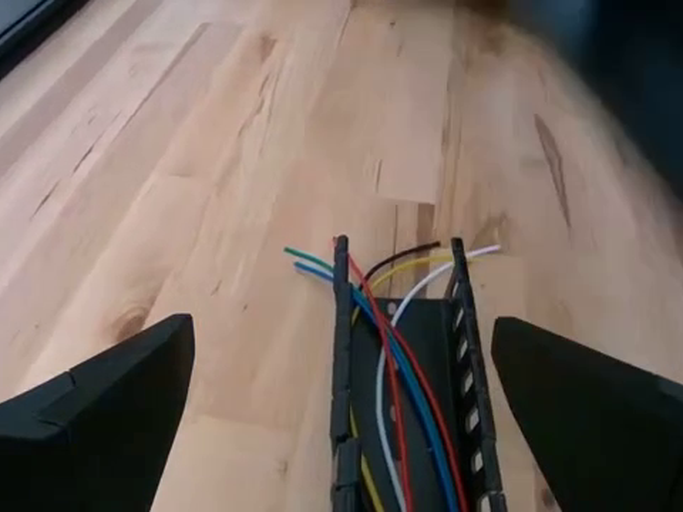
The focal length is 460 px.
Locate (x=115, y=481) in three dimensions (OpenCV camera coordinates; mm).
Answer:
(-35, 35, 68)

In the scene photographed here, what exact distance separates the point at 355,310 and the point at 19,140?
0.281m

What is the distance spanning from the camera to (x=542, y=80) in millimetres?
337

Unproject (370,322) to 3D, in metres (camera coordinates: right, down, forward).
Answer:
(0.013, 0.031, 0.220)

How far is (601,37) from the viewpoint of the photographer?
36.9 centimetres

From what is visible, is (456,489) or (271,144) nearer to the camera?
(456,489)

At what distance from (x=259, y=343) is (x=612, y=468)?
0.535ft

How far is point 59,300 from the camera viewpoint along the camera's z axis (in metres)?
0.232

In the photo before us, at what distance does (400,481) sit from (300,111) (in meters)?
0.244

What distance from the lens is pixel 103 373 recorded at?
7.0 centimetres

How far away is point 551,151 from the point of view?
294 millimetres

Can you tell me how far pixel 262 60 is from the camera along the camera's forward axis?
1.202 feet

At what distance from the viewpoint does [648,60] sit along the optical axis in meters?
0.348

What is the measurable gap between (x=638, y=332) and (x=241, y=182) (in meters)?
0.221

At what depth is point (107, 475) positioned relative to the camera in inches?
2.58

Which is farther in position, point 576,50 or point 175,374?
point 576,50

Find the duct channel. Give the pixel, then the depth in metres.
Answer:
(420,413), 0.193 metres

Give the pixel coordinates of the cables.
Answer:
(409,376)

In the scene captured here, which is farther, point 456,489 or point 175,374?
point 456,489
